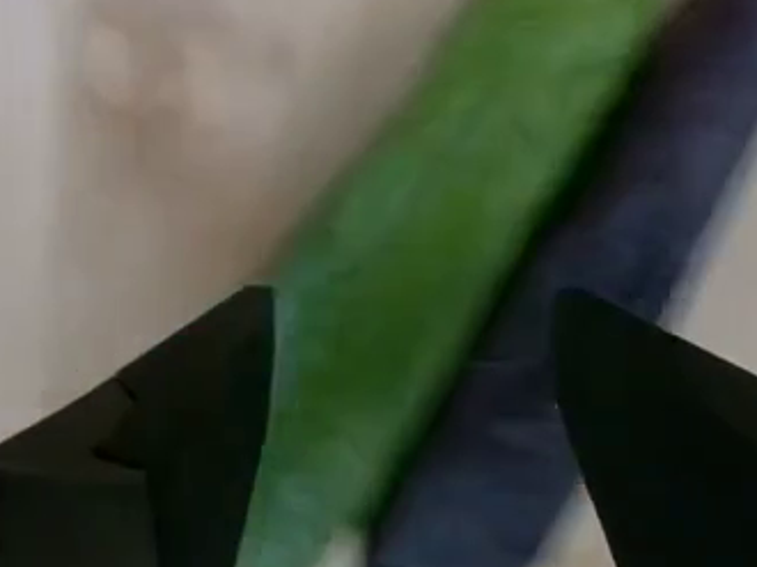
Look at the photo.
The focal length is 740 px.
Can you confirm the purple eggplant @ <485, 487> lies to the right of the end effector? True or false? True.
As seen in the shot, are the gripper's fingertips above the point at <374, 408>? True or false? True.
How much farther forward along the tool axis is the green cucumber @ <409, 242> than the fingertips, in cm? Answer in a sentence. For the fingertips to be even with the green cucumber @ <409, 242>, the arm must advance 2.7 centimeters.
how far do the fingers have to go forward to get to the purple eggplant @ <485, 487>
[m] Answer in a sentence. The forward distance from the fingertips along the tool axis to the purple eggplant @ <485, 487> is 0.019 meters.
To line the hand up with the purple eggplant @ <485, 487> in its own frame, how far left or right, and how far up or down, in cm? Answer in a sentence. In the gripper frame, pointing the fingers straight at the purple eggplant @ <485, 487> calls for a shift of 1.7 centimeters to the right and 4.4 centimeters down.
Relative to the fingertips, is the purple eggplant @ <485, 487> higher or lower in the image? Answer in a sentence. The purple eggplant @ <485, 487> is lower in the image.
